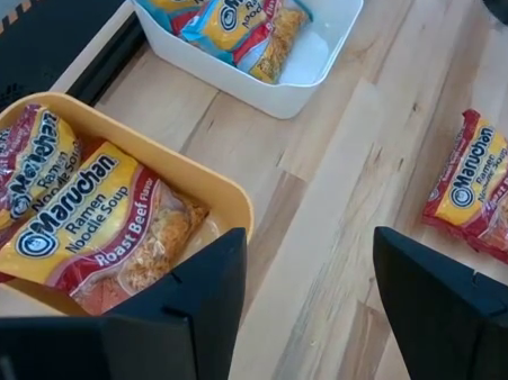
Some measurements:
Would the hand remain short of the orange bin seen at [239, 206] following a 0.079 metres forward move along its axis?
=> yes
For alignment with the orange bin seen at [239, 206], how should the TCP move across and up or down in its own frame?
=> The in-plane displacement from the gripper axis to the orange bin seen at [239, 206] amounts to 40 millimetres left and 64 millimetres down.
